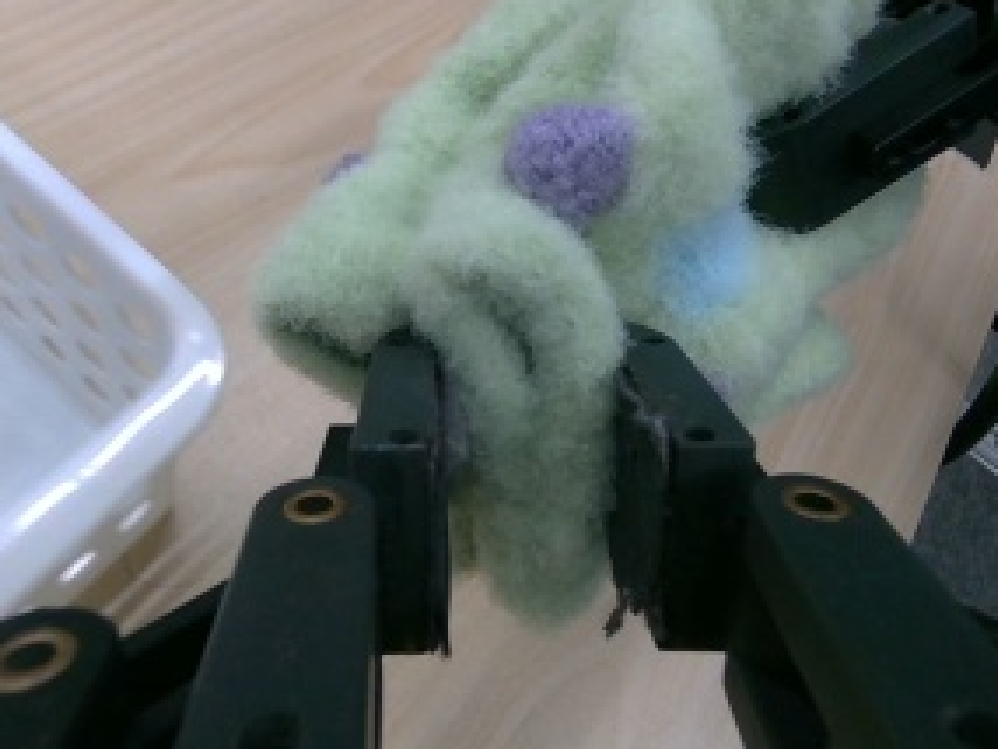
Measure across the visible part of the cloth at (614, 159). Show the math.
True size ~ 8.7 cm
Edge pixels: (481, 14), (821, 386)
Apparent size = sqrt((821 - 481)**2 + (386 - 14)**2) = 504 px
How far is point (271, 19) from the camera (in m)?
0.299
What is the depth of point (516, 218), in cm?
8.4
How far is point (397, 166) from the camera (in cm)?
9.8
